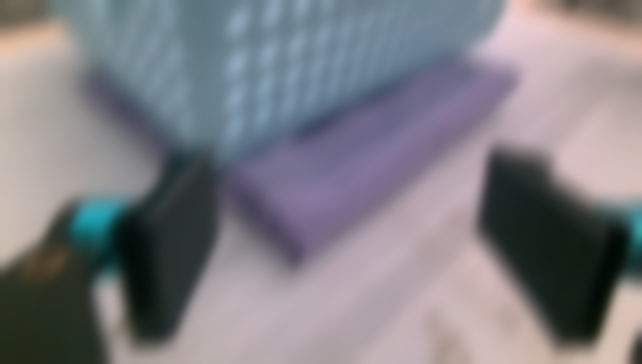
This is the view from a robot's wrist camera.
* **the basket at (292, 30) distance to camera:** 16 cm
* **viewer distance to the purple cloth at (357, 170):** 19 cm
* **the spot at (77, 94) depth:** 24 cm
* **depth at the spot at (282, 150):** 20 cm
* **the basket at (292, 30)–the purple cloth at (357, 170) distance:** 7 cm
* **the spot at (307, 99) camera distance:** 20 cm
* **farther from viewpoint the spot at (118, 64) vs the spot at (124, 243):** the spot at (118, 64)
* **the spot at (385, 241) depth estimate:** 18 cm
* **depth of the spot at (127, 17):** 16 cm
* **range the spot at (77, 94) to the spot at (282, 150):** 14 cm
